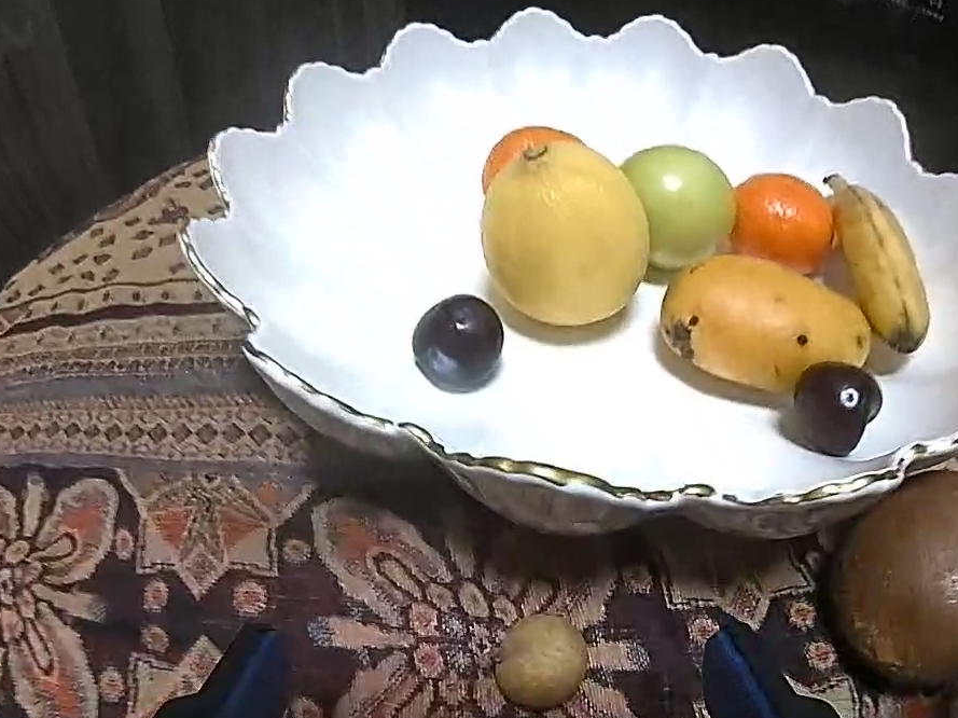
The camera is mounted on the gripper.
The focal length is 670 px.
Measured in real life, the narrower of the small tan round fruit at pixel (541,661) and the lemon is the small tan round fruit.
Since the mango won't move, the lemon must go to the right in the image to meet it.
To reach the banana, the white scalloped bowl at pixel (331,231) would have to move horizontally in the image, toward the right.
